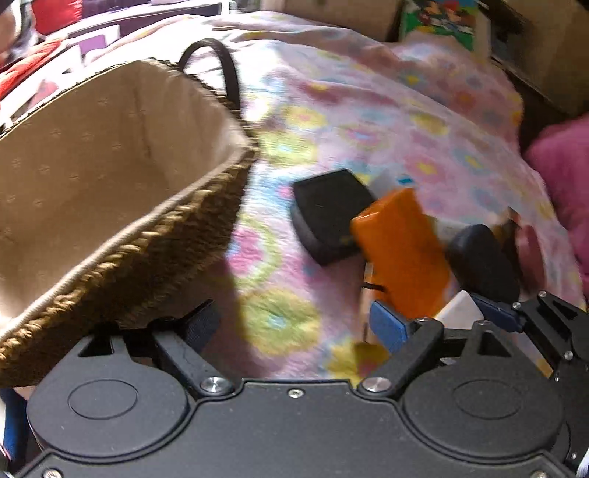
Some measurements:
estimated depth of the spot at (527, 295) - 21 centimeters
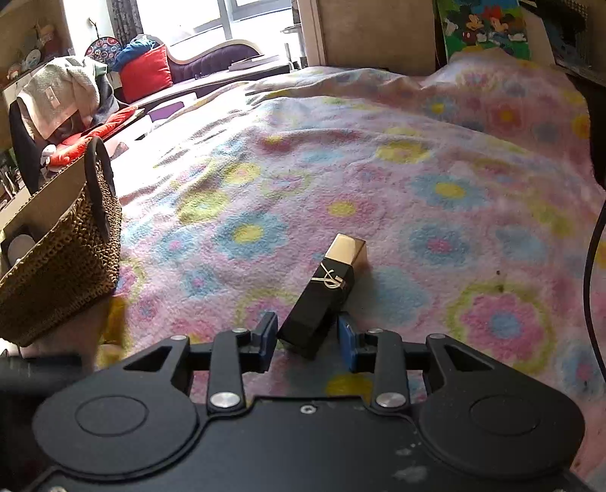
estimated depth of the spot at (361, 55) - 65 centimeters
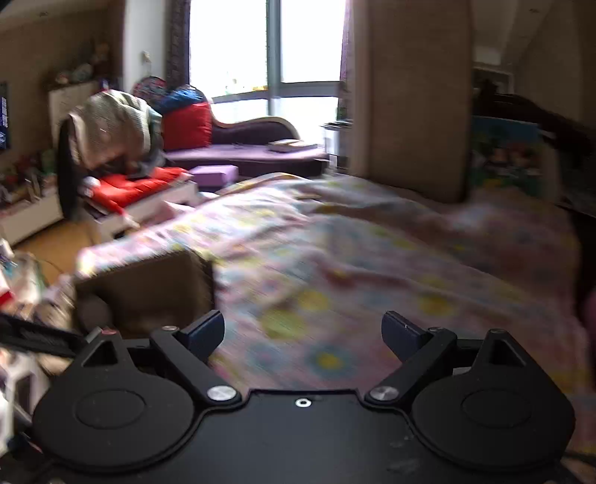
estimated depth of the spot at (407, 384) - 6 centimeters
